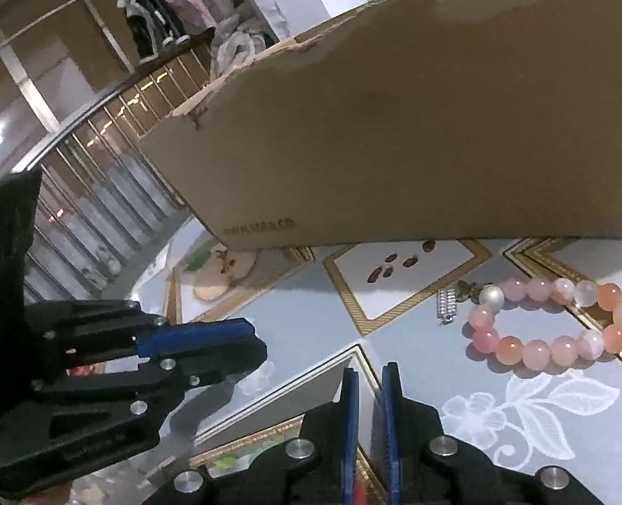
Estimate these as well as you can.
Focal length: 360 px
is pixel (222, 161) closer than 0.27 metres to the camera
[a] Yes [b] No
[a] Yes
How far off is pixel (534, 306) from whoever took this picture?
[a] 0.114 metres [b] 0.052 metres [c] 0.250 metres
[a] 0.114 metres
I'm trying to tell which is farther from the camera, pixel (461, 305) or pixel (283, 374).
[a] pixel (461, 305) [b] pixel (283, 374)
[b] pixel (283, 374)
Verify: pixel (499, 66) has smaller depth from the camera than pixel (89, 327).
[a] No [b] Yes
[b] Yes
